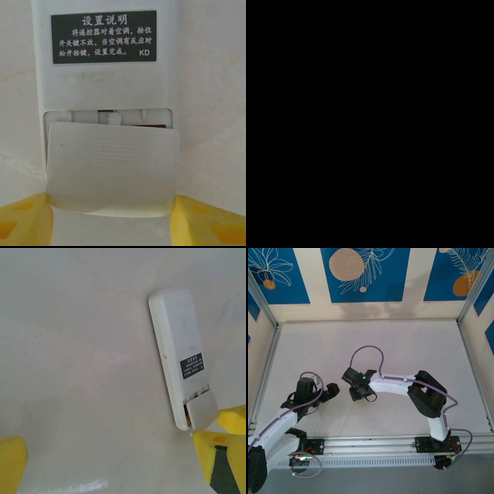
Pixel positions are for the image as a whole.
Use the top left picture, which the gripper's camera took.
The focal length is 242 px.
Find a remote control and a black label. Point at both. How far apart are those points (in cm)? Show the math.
Remote control: pixel (104, 88), depth ≈ 8.7 cm
Black label: pixel (103, 37), depth ≈ 8.4 cm
Gap across the image ≈ 1.7 cm
Depth gap = 8.7 − 8.4 = 0.3 cm
Straight-line distance = √(gap across the image² + depth gap²) = √(1.7² + 0.3²) = 1.7 cm
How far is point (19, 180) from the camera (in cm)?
11.5
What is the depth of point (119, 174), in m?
0.088
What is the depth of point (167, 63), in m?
0.085
